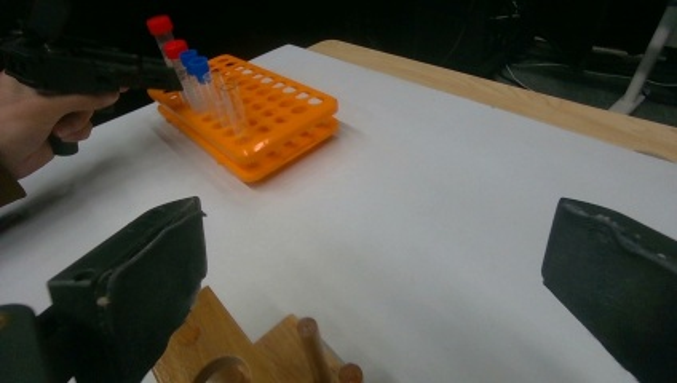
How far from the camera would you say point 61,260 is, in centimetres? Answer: 30.2 centimetres
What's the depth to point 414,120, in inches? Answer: 15.6 inches
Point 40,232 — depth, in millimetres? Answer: 333 millimetres
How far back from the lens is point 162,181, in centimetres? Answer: 37.0 centimetres
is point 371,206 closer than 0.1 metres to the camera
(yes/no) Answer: no
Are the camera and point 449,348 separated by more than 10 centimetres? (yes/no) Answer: yes
